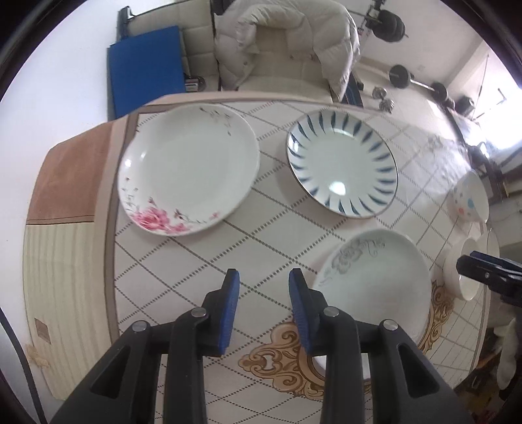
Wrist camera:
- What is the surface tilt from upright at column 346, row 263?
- 59 degrees.
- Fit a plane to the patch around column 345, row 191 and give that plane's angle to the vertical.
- 89 degrees.
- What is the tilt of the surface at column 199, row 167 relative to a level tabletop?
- 0 degrees.
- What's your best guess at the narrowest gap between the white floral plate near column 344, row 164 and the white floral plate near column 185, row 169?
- 44 mm.
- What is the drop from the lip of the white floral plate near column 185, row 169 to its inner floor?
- 21 mm.
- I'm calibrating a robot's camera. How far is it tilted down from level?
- 74 degrees.
